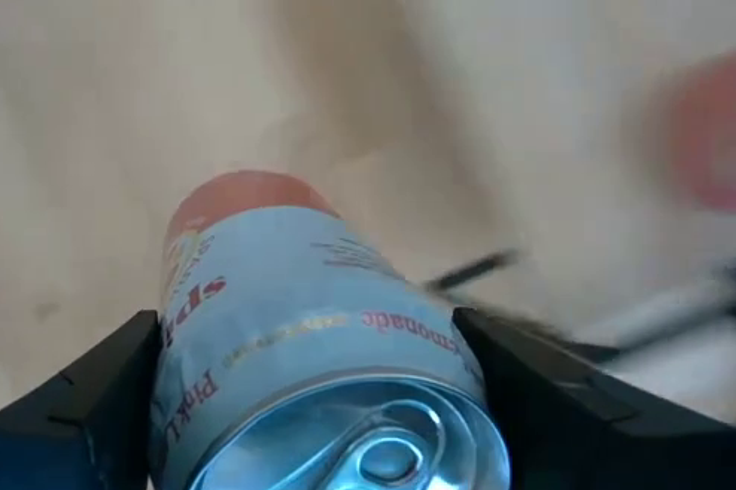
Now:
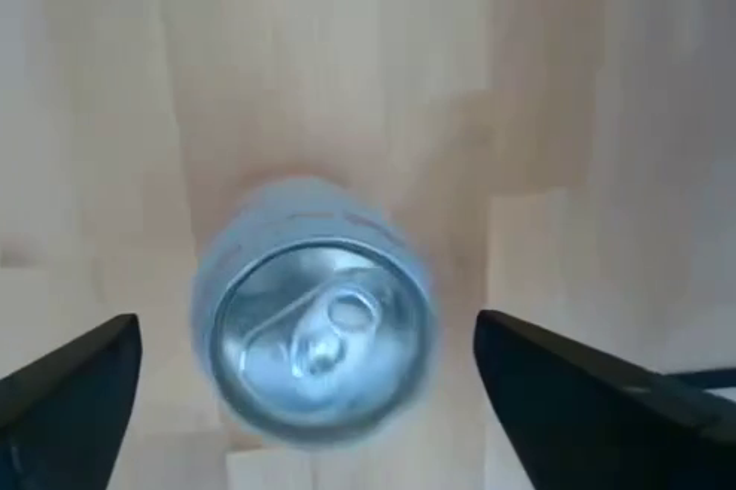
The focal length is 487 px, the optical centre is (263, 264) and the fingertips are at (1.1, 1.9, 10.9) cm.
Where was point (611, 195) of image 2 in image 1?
[411, 144]
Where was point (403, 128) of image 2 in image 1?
[257, 149]
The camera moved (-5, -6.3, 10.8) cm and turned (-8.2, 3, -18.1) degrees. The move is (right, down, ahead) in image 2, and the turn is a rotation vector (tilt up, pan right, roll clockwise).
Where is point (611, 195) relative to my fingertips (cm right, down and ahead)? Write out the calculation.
Same point in image 1: (411, 144)
Lens distortion: small
With the camera's turn undone = (411, 144) rotated by (8.2, -3, 18.1) degrees = (431, 121)
Disparity in x = 431 - 611 = -180 px
Pixels from centre = 431 - 263 = 168 px
Depth = (focal length * move right - pixels from centre * move ahead) / disparity = (487 * (-5) - 168 * 10.8) / (-180) = (-2435 - 1814.4) / (-180) = -4249.4 / (-180) = 23.6 cm
Right of the camera: about 17.1 cm
Down from the camera: about -3.4 cm
Offset = (right, down, depth) - fingertips = (17.1, -3.4, 23.6) - (1.1, 1.9, 10.9) = (16.0, -5.3, 12.7) cm
Would the fingertips close on that exact spot? no
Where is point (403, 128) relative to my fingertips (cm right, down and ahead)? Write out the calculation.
Same point in image 1: (257, 149)
Lens distortion: small
With the camera's turn undone = (257, 149) rotated by (8.2, -3, 18.1) degrees = (280, 73)
Disparity in x = 280 - 403 = -123 px
Pixels from centre = 280 - 263 = 17 px
Depth = (focal length * move right - pixels from centre * move ahead) / disparity = (487 * (-5) - 17 * 10.8) / (-123) = (-2435 - 183.6) / (-123) = -2618.6 / (-123) = 21.3 cm
Right of the camera = (x - centre x) * depth / focal length = (403 - 263) * 21.3 / 487 = 6.1 cm
Down from the camera = (y - centre y) * depth / focal length = (128 - 264) * 21.3 / 487 = -5.9 cm
Offset = (right, down, depth) - fingertips = (6.1, -5.9, 21.3) - (1.1, 1.9, 10.9) = (5.0, -7.8, 10.4) cm
Would the fingertips close on that exact spot? no
